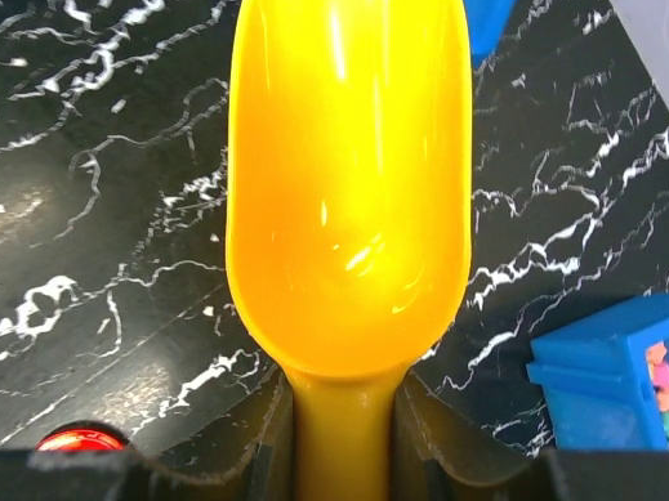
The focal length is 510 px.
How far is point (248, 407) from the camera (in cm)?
10.3
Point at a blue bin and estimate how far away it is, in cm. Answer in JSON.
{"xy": [589, 368], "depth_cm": 35.2}
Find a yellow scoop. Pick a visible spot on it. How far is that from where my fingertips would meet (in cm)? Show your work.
Where the fingertips would meet: pixel (343, 366), depth ≈ 14.9 cm
Yellow scoop: pixel (348, 205), depth ≈ 12.1 cm
Ahead = object depth - fingertip depth = 12.1 - 14.9 = -2.8 cm
Right of the fingertips ≈ 0.2 cm
Down from the fingertips ≈ -4.2 cm
Straight-line distance = √(ahead² + right² + down²) = √((-2.8)² + 0.2² + (-4.2)²) = 5.1 cm
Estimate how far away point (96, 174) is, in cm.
31.6
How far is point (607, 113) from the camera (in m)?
0.447
